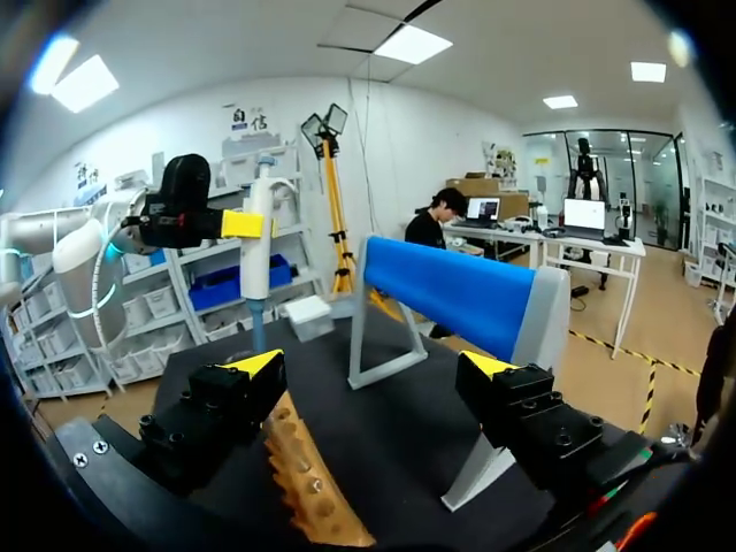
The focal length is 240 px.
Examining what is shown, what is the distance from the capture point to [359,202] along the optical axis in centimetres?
262.4

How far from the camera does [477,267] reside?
0.585ft

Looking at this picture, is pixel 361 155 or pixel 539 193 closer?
pixel 361 155

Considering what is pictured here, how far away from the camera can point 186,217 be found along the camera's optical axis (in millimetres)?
194

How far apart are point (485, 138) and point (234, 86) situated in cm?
398.9

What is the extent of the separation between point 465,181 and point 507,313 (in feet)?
10.95

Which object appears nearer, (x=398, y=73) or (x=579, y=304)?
(x=579, y=304)

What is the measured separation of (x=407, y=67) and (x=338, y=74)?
0.82 metres

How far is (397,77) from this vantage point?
2392mm

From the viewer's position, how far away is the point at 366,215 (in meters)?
2.69

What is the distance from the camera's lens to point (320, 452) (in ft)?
0.91

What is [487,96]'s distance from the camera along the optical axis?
2.92 meters

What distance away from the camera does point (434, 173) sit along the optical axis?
310.3cm

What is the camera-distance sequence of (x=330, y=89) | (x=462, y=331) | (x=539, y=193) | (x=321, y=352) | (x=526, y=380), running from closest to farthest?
(x=526, y=380) < (x=462, y=331) < (x=321, y=352) < (x=330, y=89) < (x=539, y=193)

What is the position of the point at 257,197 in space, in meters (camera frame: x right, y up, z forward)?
(-0.113, 0.069, 0.210)

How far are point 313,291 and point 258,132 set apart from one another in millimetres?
1747

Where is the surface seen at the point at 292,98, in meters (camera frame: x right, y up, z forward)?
(-0.850, 1.805, 2.013)

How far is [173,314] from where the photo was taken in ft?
4.72

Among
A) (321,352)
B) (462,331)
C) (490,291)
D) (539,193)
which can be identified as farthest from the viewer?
(539,193)

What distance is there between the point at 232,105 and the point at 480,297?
270.6cm

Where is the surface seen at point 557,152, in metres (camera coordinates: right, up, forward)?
(4.056, 2.555, 3.733)

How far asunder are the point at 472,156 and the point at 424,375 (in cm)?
396.3

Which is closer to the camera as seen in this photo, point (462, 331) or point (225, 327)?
point (462, 331)
